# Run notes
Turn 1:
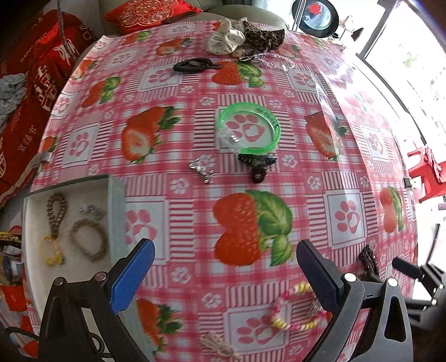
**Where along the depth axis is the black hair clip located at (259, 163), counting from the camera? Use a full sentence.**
The black hair clip located at (259, 163) lies at roughly 177 millimeters from the camera.

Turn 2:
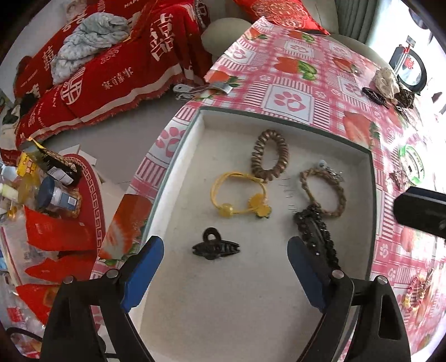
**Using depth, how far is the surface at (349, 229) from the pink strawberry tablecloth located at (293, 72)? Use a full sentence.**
The segment joining the surface at (349, 229) and the pink strawberry tablecloth located at (293, 72) has a length of 277 millimeters.

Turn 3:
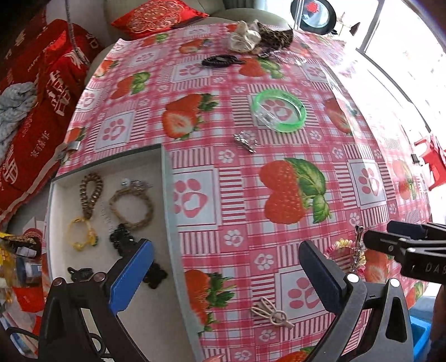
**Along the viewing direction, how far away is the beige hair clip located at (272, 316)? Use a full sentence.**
Measured from the camera, the beige hair clip located at (272, 316) is 139 millimeters away.

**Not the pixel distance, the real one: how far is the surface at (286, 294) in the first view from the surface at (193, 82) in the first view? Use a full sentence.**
From the surface at (286, 294) in the first view to the surface at (193, 82) in the first view it is 313 millimeters.

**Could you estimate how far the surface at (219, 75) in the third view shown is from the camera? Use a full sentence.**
From the lens, the surface at (219, 75) in the third view shown is about 264 millimeters away.

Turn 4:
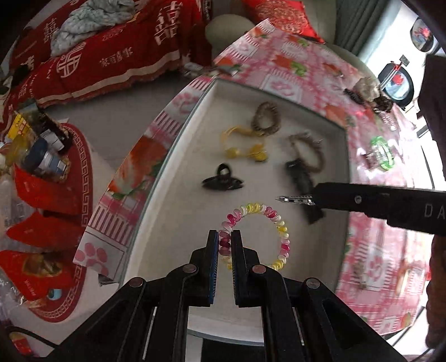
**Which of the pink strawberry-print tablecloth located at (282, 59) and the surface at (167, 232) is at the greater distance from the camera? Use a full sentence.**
Of the pink strawberry-print tablecloth located at (282, 59) and the surface at (167, 232), the more remote from the camera is the pink strawberry-print tablecloth located at (282, 59).

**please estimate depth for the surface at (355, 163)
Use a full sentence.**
In this image, the depth of the surface at (355, 163) is roughly 230 millimeters.

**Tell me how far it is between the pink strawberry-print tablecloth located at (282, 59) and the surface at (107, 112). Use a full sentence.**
Measured in 3D, the distance from the pink strawberry-print tablecloth located at (282, 59) to the surface at (107, 112) is 1031 millimeters.

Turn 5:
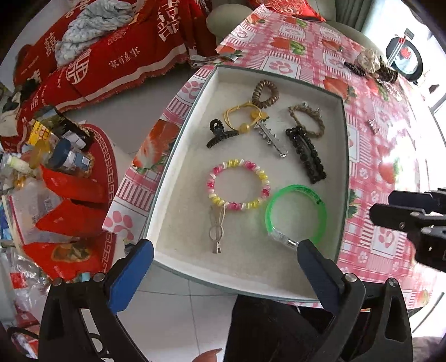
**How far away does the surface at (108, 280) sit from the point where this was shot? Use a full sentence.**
From the lens, the surface at (108, 280) is about 59 millimeters away.

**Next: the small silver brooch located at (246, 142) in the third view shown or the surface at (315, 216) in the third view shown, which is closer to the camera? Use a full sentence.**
Of the small silver brooch located at (246, 142) in the third view shown and the surface at (315, 216) in the third view shown, the lower depth value goes to the surface at (315, 216) in the third view shown.

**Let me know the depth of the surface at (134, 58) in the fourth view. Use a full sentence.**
The depth at the surface at (134, 58) in the fourth view is 698 millimeters.

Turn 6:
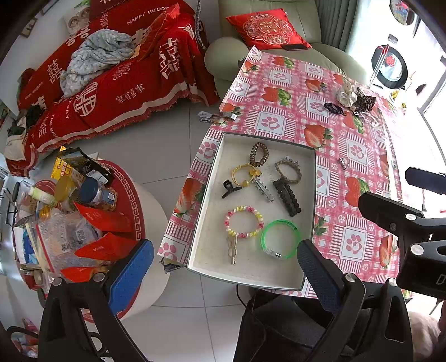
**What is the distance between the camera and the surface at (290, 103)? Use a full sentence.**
The distance between the camera and the surface at (290, 103) comes out to 438 millimeters.

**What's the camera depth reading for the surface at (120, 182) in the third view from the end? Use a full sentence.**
The z-distance from the camera to the surface at (120, 182) in the third view from the end is 165 millimeters.

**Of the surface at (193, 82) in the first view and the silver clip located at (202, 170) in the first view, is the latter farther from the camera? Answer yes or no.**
No

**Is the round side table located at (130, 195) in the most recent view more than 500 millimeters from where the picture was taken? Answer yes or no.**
Yes

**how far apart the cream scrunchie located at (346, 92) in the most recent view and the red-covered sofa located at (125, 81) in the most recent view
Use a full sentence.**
The vector from the cream scrunchie located at (346, 92) in the most recent view to the red-covered sofa located at (125, 81) in the most recent view has a length of 1172 millimeters.

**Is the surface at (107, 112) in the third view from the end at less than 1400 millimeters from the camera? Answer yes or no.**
Yes

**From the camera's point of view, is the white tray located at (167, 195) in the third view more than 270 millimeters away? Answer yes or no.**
No

